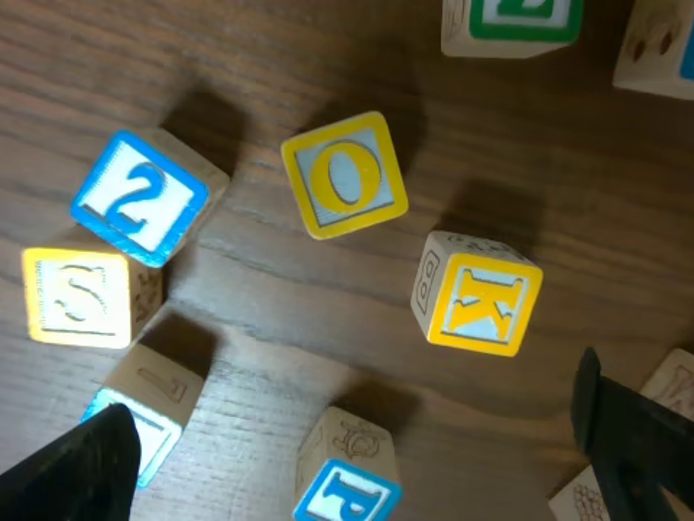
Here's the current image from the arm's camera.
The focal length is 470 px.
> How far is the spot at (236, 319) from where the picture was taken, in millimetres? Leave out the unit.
176
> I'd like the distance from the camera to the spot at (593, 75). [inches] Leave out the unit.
6.2
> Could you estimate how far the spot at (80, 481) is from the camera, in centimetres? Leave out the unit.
7.2
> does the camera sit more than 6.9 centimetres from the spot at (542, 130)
yep
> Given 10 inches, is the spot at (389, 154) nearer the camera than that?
yep
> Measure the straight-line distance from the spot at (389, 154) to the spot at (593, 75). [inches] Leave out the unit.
3.3
